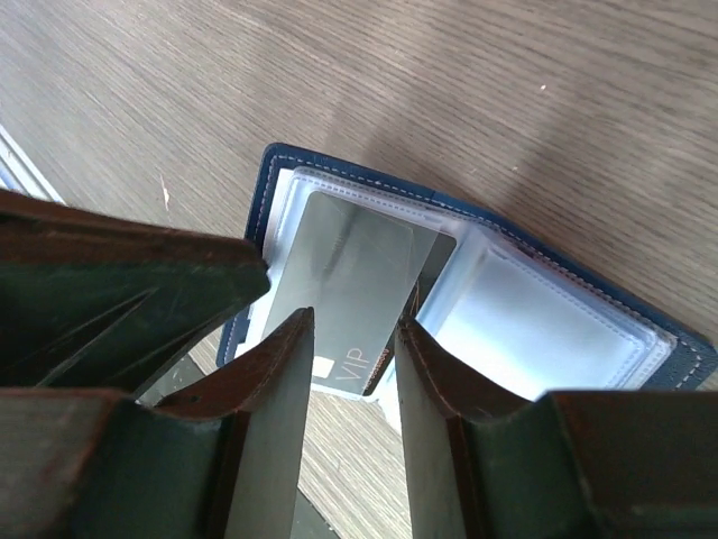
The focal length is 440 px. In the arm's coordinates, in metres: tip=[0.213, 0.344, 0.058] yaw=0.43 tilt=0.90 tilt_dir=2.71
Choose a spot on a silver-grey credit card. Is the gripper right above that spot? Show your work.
Silver-grey credit card: at (348, 281)
Going straight down, the gripper lands at: (374, 313)
Error right in the image ≈ -0.007 m
Error up in the image ≈ 0.012 m
Image right, in the arm's axes = (cos(yaw), sin(yaw)) = (cos(0.43), sin(0.43)) = (0.909, 0.417)
Image up, in the arm's axes = (-sin(yaw), cos(yaw)) = (-0.417, 0.909)
Move = error right · image right + error up · image up = -0.007 · (0.909, 0.417) + 0.012 · (-0.417, 0.909) = (-0.011, 0.008) m
Target = tip + move = (0.213, 0.344) + (-0.011, 0.008) = (0.202, 0.352) m
Distance to move = √((-0.011)² + 0.008²) = 0.014 m
Lined up (within 0.02 m)? 0.014 < 0.02, so yes
